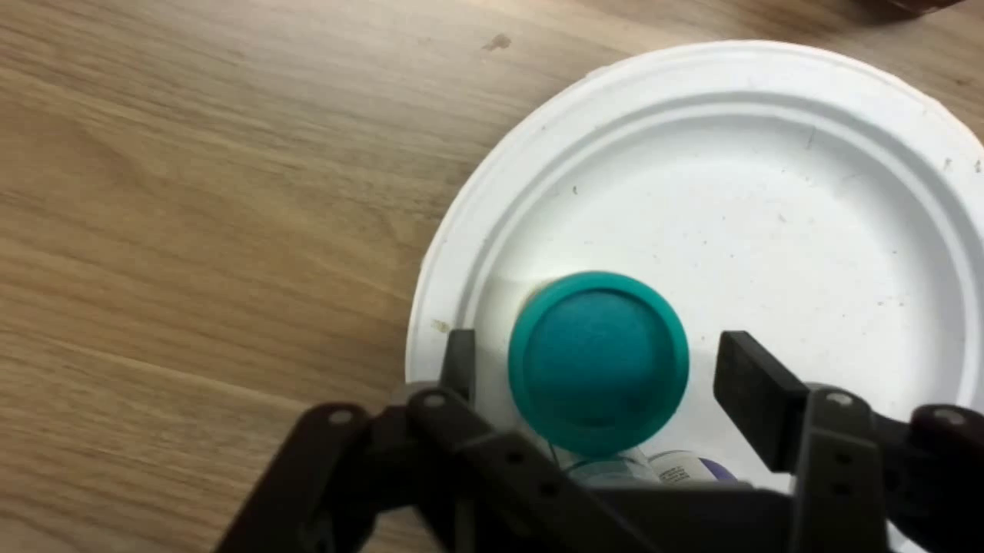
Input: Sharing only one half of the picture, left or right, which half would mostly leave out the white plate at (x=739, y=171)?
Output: left
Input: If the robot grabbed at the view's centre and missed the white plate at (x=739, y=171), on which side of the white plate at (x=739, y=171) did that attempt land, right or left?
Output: left
